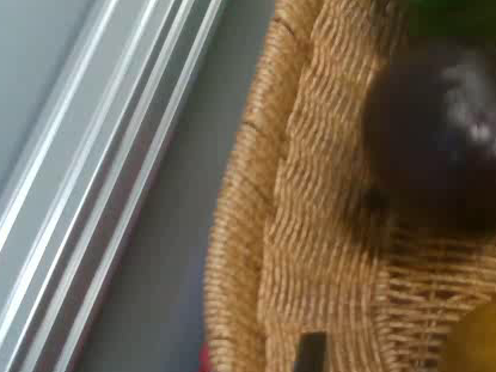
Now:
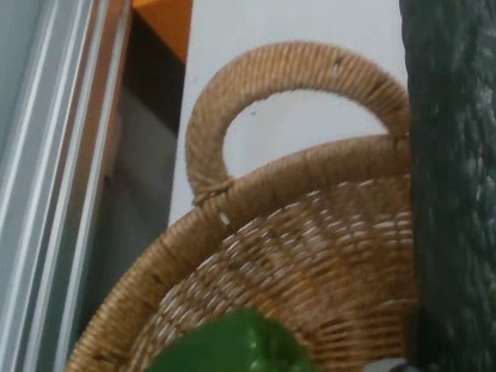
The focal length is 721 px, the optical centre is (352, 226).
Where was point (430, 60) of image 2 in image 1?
out of view
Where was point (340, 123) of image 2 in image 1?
out of view
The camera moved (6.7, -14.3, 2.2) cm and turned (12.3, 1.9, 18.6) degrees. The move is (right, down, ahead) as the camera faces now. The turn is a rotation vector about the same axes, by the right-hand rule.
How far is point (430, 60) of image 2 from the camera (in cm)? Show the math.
Match in image 1: out of view, so can't triangulate
Depth by eye ~ 16.4 cm
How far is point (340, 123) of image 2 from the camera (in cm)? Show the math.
Match in image 1: out of view, so can't triangulate
Depth by eye ~ 43.9 cm
